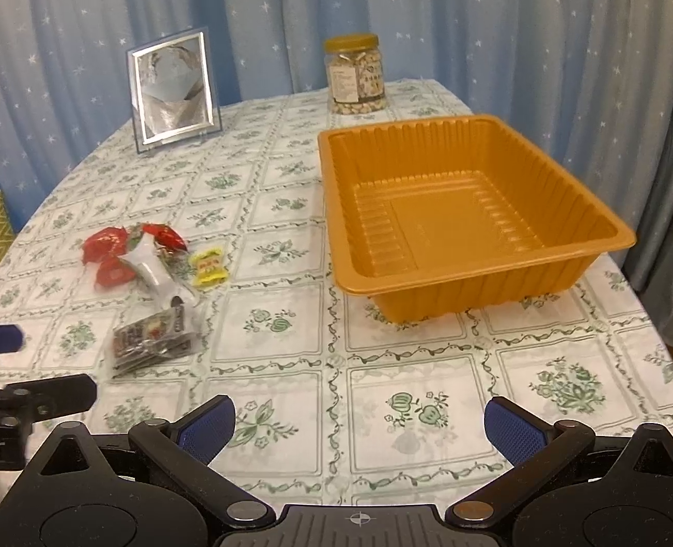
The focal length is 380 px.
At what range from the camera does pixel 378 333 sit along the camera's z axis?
273mm

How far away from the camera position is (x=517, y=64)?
838mm

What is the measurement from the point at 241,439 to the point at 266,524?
188mm

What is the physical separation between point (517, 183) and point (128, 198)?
526 mm

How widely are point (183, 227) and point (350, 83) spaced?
377 millimetres

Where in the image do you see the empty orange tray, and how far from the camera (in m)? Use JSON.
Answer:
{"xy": [464, 213], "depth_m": 0.375}

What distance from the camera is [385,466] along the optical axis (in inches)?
7.78

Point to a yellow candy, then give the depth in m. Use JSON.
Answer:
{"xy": [209, 268], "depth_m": 0.344}

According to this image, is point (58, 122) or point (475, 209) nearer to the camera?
point (475, 209)

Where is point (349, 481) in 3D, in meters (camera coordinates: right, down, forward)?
(0.006, 0.115, 0.194)

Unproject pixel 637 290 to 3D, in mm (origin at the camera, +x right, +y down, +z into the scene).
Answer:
(1134, 36, 1149)

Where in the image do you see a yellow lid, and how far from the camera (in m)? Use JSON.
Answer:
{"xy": [352, 42], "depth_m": 0.569}

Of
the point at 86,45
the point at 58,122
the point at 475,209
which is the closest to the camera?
the point at 475,209

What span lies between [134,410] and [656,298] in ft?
4.843

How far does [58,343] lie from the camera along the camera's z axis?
31.3cm

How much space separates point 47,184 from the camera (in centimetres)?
100.7

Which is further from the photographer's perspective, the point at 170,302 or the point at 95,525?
the point at 170,302

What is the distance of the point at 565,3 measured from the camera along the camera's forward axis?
642 millimetres

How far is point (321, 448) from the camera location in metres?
0.212

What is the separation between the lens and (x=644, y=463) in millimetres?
60
